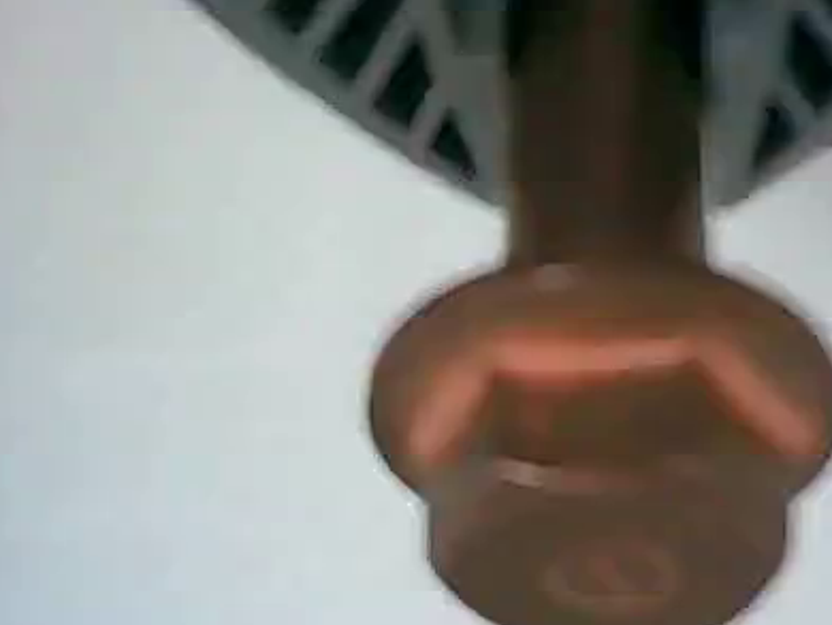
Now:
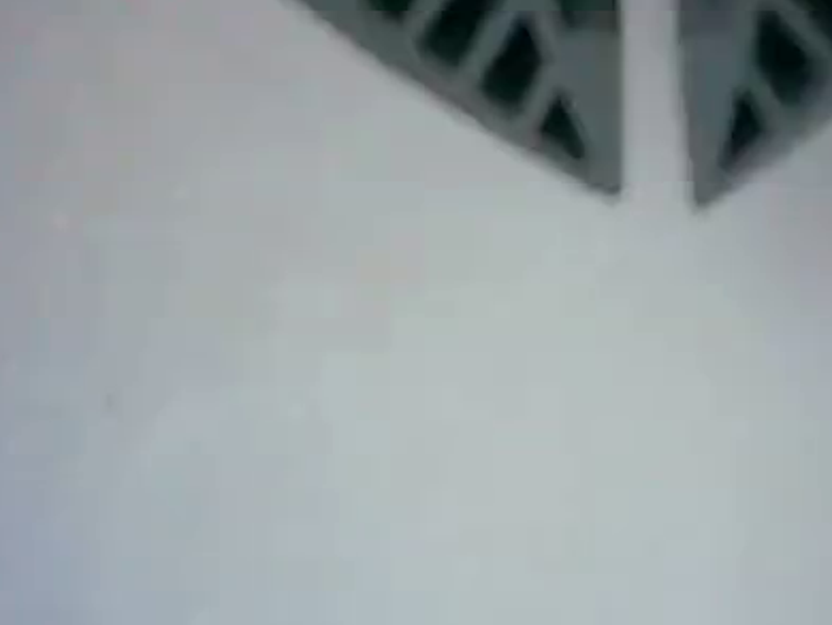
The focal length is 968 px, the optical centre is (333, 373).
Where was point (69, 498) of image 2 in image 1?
[100, 433]
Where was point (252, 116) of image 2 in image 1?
[175, 142]
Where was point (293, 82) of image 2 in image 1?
[200, 109]
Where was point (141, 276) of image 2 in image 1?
[119, 276]
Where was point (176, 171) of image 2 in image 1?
[128, 194]
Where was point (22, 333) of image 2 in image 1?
[48, 329]
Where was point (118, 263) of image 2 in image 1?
[101, 269]
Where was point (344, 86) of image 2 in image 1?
[238, 106]
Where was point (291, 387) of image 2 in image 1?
[230, 340]
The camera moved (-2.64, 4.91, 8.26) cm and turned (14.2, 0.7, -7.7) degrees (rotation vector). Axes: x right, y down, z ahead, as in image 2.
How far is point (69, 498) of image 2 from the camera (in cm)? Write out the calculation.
Same point in image 1: (100, 433)
Lens distortion: small
Corrected for the turn = (100, 433) rotated by (-14.2, -0.7, 7.7) degrees = (54, 648)
Parallax in y = 648 - 498 = 150 px
Pixels from centre = 648 - 373 = 275 px
Depth = (focal length · move down - pixels from centre · move ahead) / parallax = (968 · 4.91 - 275 · 8.26) / 150 = (4752.88 - 2271.5) / 150 = 2481.38 / 150 = 16.5 cm
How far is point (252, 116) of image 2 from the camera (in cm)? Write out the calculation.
Same point in image 1: (175, 142)
Lens distortion: small
Corrected for the turn = (175, 142) rotated by (-14.2, -0.7, 7.7) degrees = (183, 366)
Parallax in y = 366 - 116 = 250 px
Pixels from centre = 366 - 373 = -7 px
Depth = (focal length · move down - pixels from centre · move ahead) / parallax = (968 · 4.91 - (-7) · 8.26) / 250 = (4752.88 - (-57.82)) / 250 = 4810.7 / 250 = 19.2 cm
